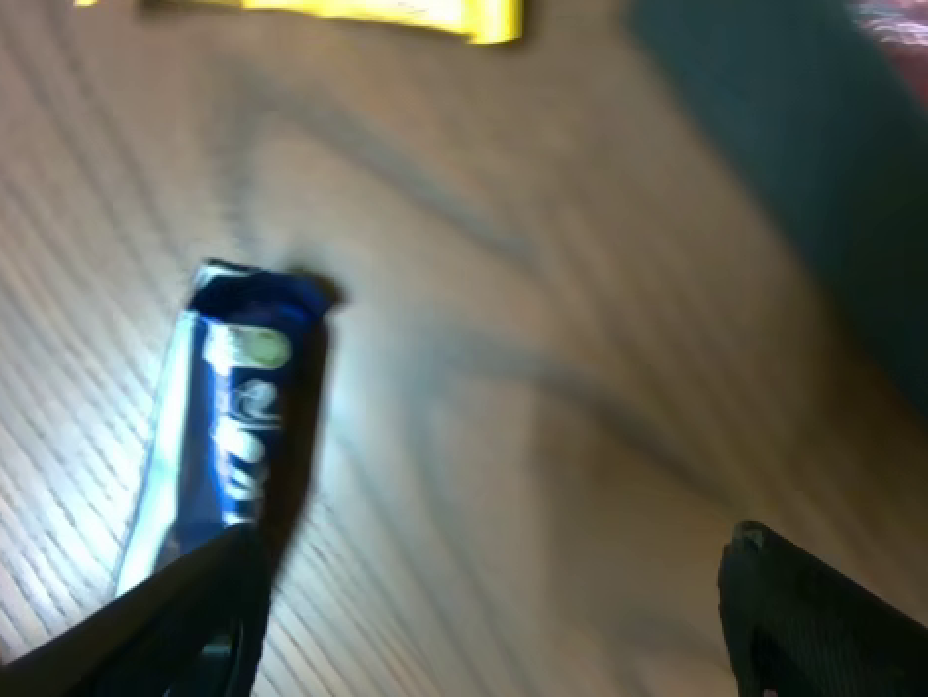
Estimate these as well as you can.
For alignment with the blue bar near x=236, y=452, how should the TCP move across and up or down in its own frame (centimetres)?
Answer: Left: 7 centimetres, then down: 3 centimetres.
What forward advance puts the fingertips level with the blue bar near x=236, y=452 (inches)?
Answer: 3 inches.
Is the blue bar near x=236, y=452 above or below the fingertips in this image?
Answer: Above.
